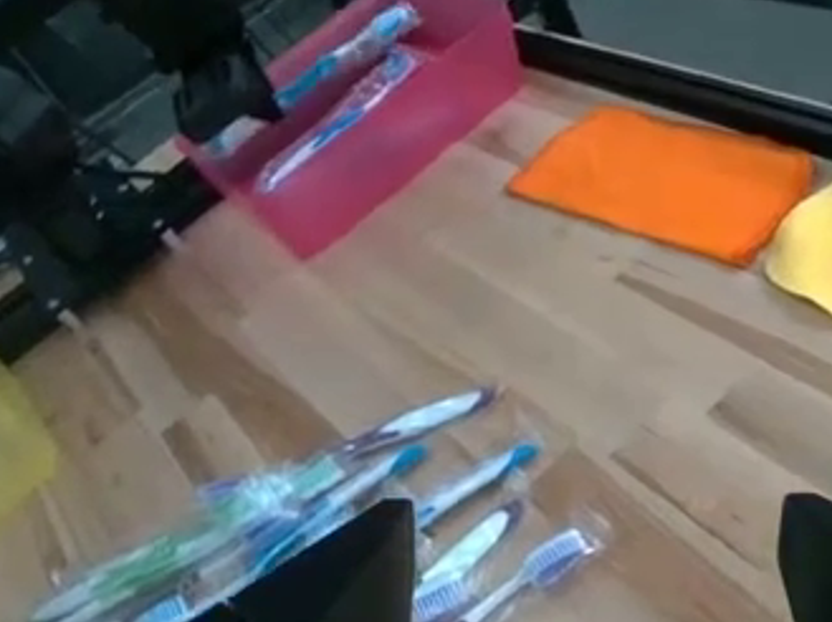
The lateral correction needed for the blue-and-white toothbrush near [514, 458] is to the left.
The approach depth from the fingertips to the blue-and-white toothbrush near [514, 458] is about 12 inches.
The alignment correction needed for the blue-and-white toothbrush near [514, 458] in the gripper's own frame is 1 inch to the left and 5 inches down.
